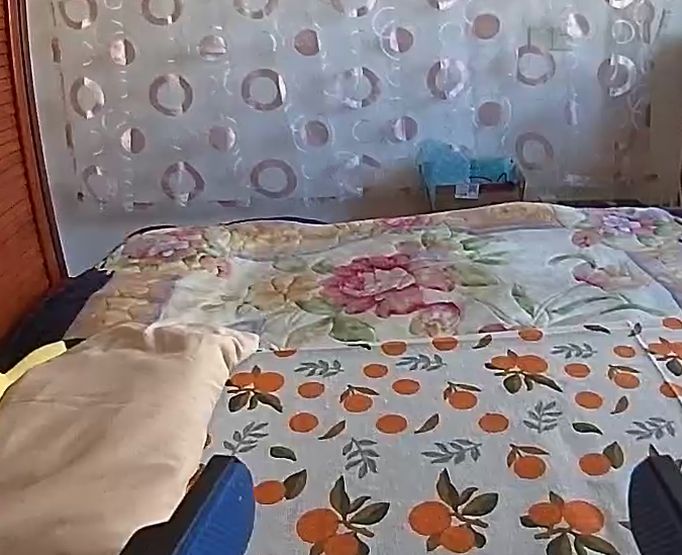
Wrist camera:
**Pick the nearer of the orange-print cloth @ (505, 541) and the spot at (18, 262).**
the orange-print cloth @ (505, 541)

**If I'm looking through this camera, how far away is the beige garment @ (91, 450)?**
34.4cm

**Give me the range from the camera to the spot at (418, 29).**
199.9cm

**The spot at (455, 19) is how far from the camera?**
198.3cm

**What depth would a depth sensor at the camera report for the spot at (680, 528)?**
8.2cm

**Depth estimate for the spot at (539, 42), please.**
200.5cm

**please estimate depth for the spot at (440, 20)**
198.8cm

